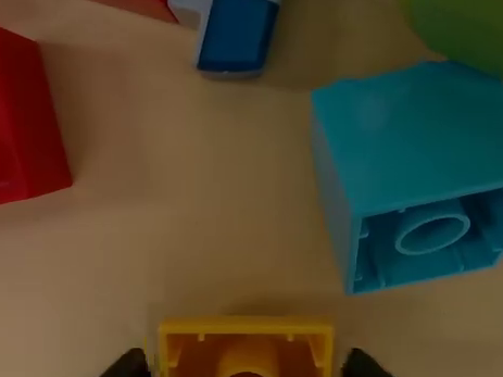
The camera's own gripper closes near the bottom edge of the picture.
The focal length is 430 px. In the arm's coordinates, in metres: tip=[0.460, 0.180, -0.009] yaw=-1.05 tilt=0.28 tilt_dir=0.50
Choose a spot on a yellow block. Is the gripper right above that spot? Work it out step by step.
Yellow block: pixel (247, 327)
Spot straight below the gripper: (245, 373)
Error right in the image: about 0.000 m
Error up in the image: about 0.016 m
Image right, in the arm's axes = (cos(yaw), sin(yaw)) = (cos(-1.05), sin(-1.05)) = (0.498, -0.867)
Image up, in the arm's axes = (-sin(yaw), cos(yaw)) = (0.867, 0.498)
Move = error right * image right + error up * image up = 0.000 * (0.498, -0.867) + 0.016 * (0.867, 0.498) = (0.014, 0.008) m
New position = tip + move = (0.460, 0.180) + (0.014, 0.008) = (0.474, 0.188) m
Distance to move = sqrt(0.014^2 + 0.008^2) = 0.016 m
Lined up (within 0.02 m)? 0.016 < 0.02, so yes
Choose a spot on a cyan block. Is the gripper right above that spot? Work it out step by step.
Cyan block: pixel (435, 134)
Spot straight below the gripper: (245, 373)
Error right in the image: about 0.031 m
Error up in the image: about 0.052 m
Image right, in the arm's axes = (cos(yaw), sin(yaw)) = (cos(-1.05), sin(-1.05)) = (0.498, -0.867)
Image up, in the arm's axes = (-sin(yaw), cos(yaw)) = (0.867, 0.498)
Move = error right * image right + error up * image up = 0.031 * (0.498, -0.867) + 0.052 * (0.867, 0.498) = (0.061, -0.001) m
New position = tip + move = (0.460, 0.180) + (0.061, -0.001) = (0.521, 0.179) m
Distance to move = sqrt(0.061^2 + (-0.001)^2) = 0.061 m
Lined up (within 0.02 m)? 0.061 >= 0.02, so no
